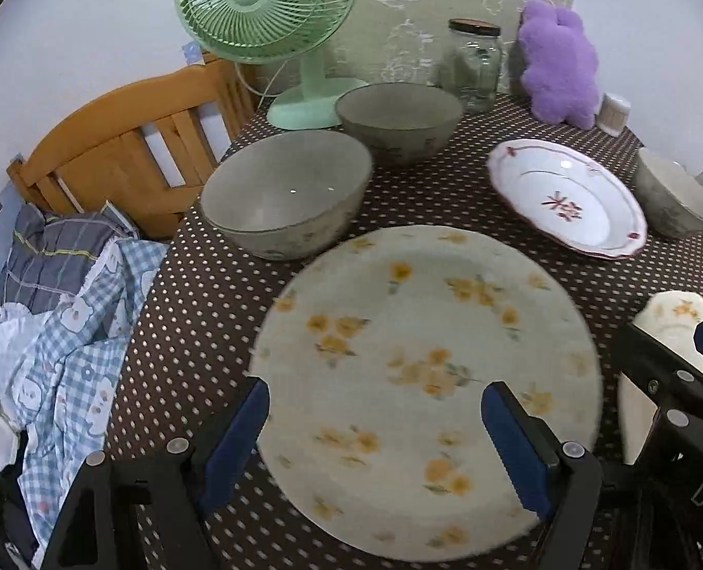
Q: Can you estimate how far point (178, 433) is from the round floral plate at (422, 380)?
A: Roughly 17.1 centimeters
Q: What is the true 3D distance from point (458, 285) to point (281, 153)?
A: Roughly 17.8 centimeters
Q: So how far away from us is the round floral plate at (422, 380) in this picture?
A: Roughly 18.3 centimeters
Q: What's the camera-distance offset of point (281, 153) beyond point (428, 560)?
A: Roughly 14.5 centimeters
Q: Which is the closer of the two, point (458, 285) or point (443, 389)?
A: Point (443, 389)
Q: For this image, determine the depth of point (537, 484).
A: Roughly 5.8 centimeters
